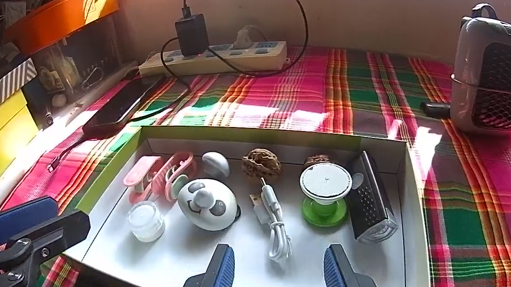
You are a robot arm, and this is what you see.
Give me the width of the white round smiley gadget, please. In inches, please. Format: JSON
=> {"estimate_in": 1.7}
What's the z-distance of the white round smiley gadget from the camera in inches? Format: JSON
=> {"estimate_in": 7.4}
